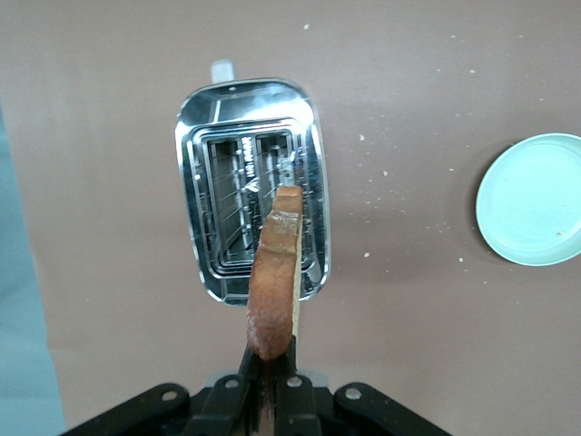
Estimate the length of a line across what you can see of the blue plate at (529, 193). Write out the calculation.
True size: about 19.1 cm
Edges: (528, 139), (528, 264)
Size in the image = 264 - 139 = 125 px
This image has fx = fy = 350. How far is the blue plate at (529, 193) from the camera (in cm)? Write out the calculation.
Depth = focal length * true size / size in the image = 350 * 19.1 / 125 = 53.5 cm
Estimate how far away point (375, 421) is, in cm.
9.6
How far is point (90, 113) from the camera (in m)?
0.545
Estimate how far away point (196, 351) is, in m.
0.627
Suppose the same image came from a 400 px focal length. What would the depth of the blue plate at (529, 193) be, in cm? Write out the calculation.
Depth = focal length * true size / size in the image = 400 * 19.1 / 125 = 61.1 cm
